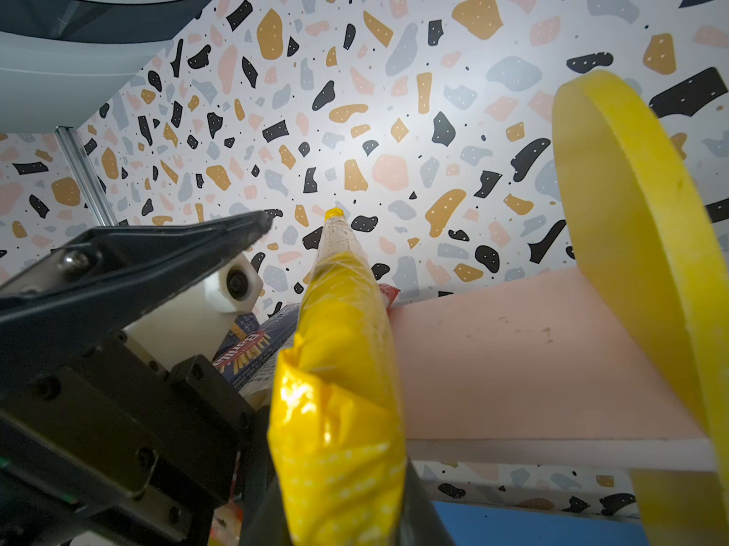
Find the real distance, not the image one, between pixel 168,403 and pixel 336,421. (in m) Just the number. 0.101
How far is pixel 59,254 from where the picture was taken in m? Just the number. 0.088
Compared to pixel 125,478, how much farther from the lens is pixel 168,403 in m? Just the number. 0.034
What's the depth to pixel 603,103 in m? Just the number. 0.127
